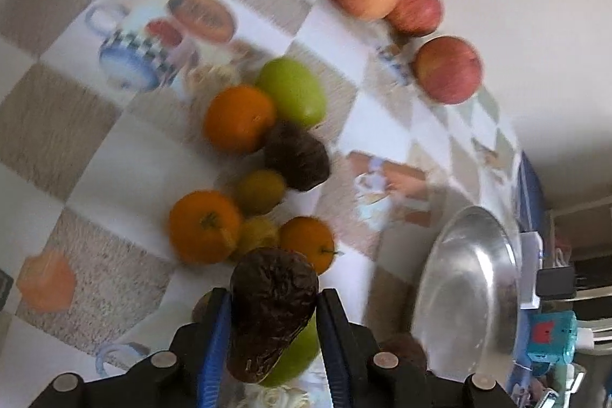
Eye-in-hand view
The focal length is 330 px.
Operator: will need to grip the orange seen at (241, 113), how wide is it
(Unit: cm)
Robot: 3.3 cm
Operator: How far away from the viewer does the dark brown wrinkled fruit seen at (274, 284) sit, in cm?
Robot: 11.6 cm
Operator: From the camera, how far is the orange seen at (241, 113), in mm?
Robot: 165 mm
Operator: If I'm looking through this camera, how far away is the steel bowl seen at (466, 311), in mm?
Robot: 287 mm
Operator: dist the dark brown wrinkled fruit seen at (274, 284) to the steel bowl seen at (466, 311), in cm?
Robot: 27.6 cm
